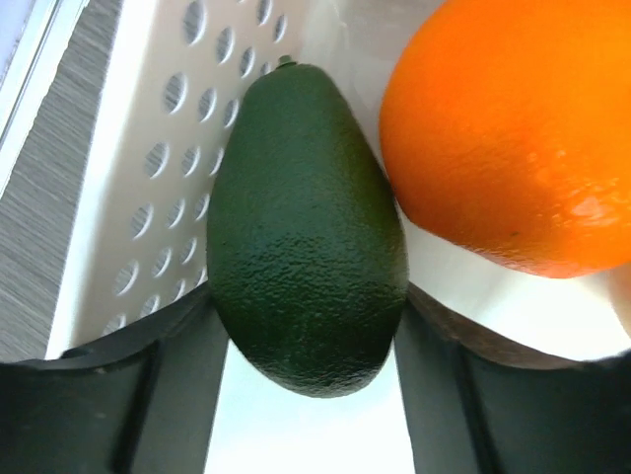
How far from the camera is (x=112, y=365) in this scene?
62mm

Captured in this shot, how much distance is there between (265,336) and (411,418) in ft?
0.167

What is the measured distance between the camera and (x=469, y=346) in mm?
80

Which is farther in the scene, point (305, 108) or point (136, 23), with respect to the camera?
point (305, 108)

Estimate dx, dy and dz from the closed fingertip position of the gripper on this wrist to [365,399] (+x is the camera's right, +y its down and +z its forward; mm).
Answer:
(23, 51, 13)

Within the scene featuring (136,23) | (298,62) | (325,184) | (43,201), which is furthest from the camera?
(43,201)

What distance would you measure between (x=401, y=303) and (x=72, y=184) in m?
0.148

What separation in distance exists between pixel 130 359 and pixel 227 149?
0.205 ft

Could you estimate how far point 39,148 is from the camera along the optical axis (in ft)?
0.542

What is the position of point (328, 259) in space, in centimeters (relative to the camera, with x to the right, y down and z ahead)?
(0.3, 0.5, 9.8)

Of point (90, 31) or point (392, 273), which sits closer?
point (392, 273)

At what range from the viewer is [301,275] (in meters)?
0.098

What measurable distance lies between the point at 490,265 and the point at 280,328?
0.287 ft

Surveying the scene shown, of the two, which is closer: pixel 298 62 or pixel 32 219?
pixel 298 62

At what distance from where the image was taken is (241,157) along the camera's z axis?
105 mm

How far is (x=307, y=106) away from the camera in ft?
0.344

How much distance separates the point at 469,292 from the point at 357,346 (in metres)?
0.066

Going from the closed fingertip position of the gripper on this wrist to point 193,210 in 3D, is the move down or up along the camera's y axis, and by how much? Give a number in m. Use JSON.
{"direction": "up", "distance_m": 0.025}

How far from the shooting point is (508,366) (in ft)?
0.203

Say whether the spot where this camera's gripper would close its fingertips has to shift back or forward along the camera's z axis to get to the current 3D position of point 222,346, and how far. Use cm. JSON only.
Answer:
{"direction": "back", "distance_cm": 2.0}

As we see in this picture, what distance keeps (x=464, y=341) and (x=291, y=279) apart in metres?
0.043

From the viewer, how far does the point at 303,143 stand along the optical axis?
101mm

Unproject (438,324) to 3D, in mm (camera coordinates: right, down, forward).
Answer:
(30, 21, 95)

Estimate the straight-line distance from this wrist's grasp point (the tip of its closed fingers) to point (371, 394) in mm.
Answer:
56

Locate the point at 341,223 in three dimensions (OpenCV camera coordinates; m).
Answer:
(0.007, -0.004, 0.098)

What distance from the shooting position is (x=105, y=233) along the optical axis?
0.268 feet

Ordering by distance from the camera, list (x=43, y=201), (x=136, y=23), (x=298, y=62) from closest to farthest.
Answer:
(x=136, y=23) → (x=298, y=62) → (x=43, y=201)
